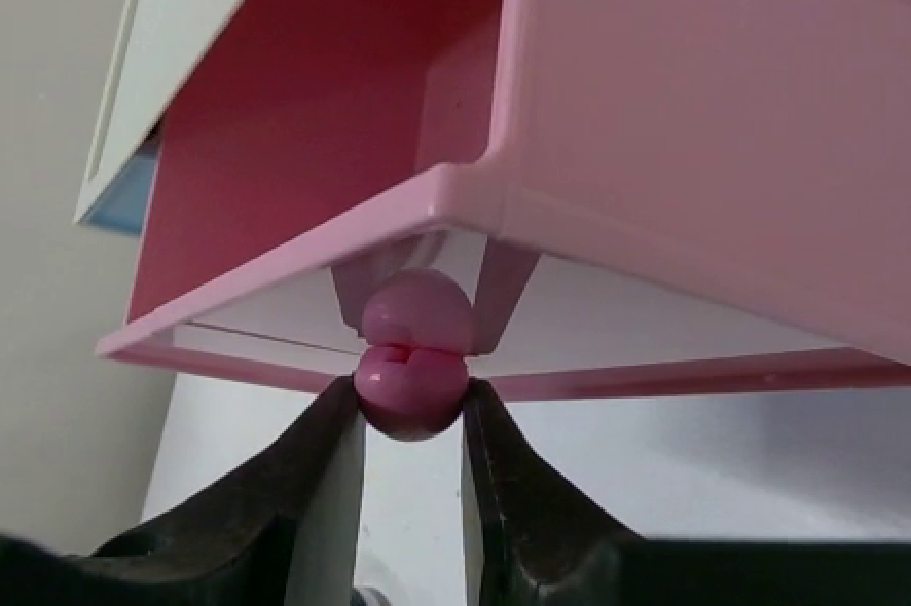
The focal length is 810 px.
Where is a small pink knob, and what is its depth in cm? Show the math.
Pixel: (410, 376)
Opposite edges: (369, 349), (463, 359)
Size in the image = √((463 − 369)² + (359 − 349)²) = 95 px
Actual size ≈ 1.5 cm
Depth = focal length × actual size / size in the image = 810 × 1.5 / 95 = 12.8 cm
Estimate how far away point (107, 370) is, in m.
0.79
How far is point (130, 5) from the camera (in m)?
0.26
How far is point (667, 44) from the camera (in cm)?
7.7
